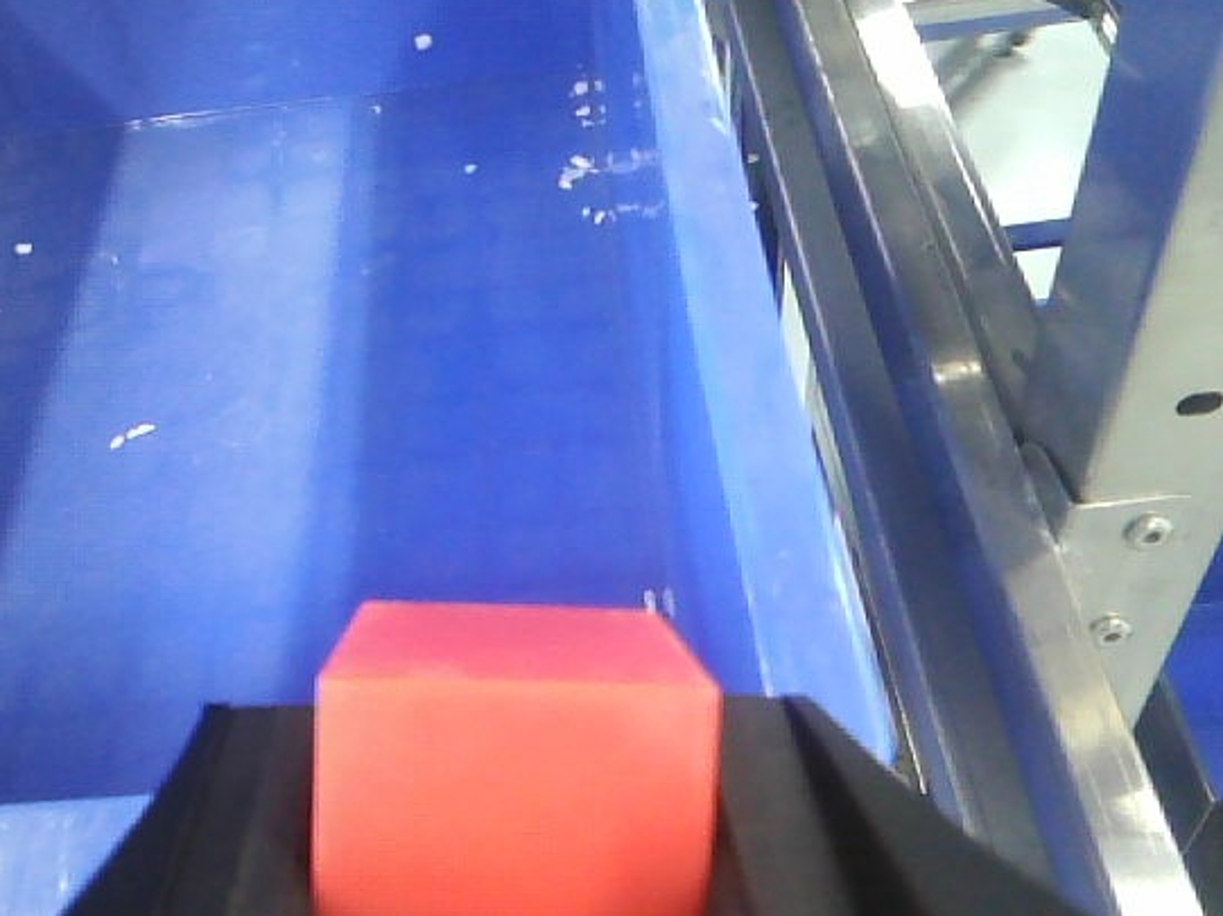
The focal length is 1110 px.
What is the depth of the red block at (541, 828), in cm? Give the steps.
Real size ≈ 3.3 cm
Endpoints: (315, 828), (713, 828)
Apparent size = 713 − 315 = 398 px
Distance = focal length × real size / apparent size = 1110 × 3.3 / 398 = 9.2 cm
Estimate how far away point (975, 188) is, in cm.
48.0
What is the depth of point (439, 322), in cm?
47.3
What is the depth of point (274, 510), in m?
0.422
